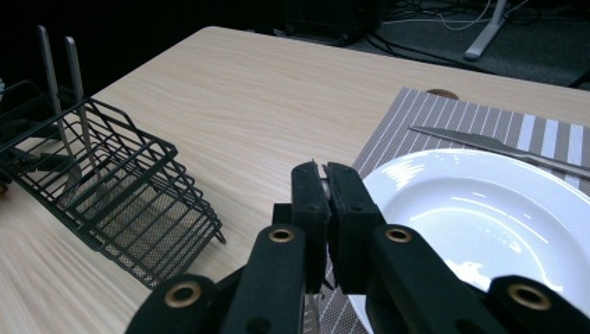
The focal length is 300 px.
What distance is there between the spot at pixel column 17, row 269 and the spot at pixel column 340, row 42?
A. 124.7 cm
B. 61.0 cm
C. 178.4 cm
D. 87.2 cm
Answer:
C
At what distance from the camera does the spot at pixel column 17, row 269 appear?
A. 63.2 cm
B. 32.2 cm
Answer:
B
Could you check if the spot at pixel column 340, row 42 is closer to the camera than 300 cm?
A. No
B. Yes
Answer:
B
